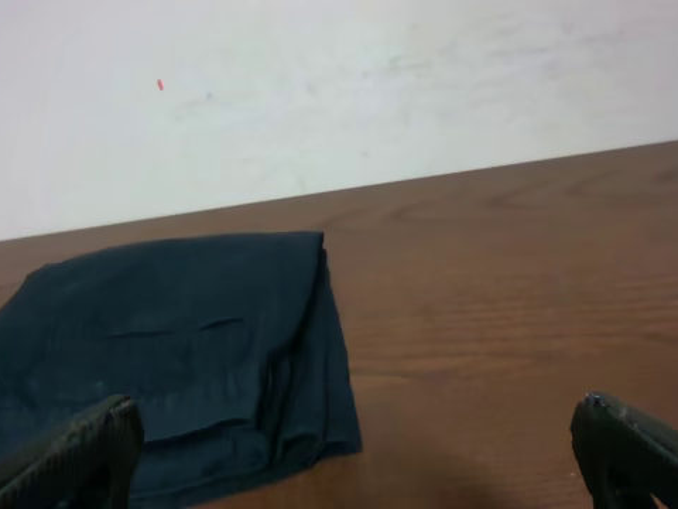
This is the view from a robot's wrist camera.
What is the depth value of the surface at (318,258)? 0.390m
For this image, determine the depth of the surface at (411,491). 0.246m
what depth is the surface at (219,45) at 0.515m
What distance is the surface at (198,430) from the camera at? 0.253m
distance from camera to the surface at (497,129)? 0.568m
